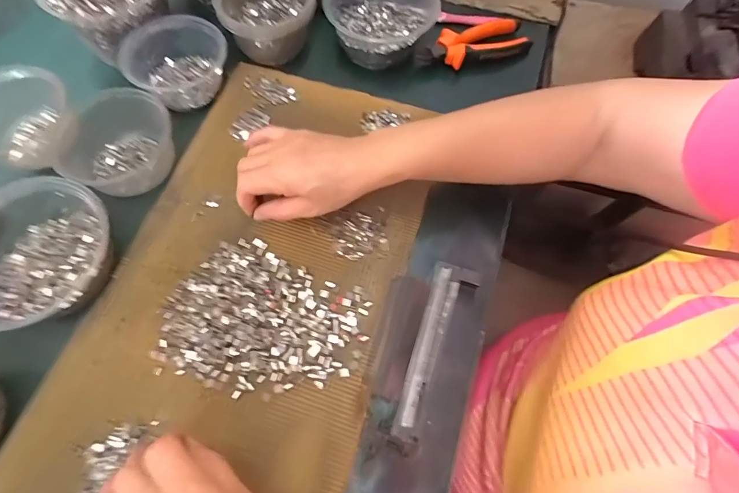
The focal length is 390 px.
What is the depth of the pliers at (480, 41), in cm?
50.0
